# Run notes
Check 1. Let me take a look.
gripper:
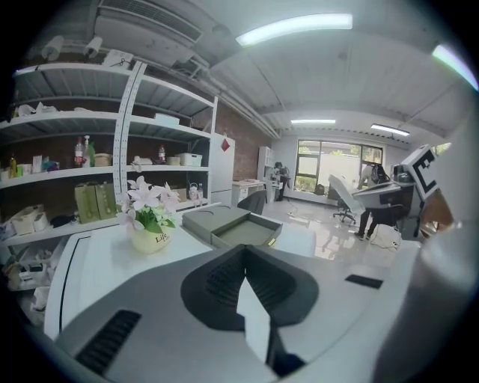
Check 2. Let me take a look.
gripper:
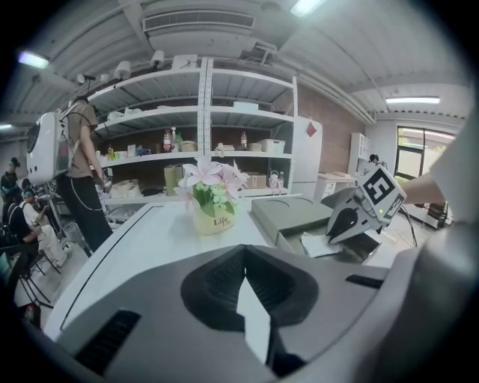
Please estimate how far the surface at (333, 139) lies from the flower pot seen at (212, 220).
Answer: About 3.19 m
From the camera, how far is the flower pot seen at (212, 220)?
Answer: About 0.27 m
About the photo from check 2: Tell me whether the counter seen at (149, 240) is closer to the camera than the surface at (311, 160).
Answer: Yes
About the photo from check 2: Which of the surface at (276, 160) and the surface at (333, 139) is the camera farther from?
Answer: The surface at (333, 139)
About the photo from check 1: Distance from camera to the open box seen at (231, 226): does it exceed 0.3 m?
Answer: Yes
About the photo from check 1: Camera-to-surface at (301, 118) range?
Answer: About 3.07 m
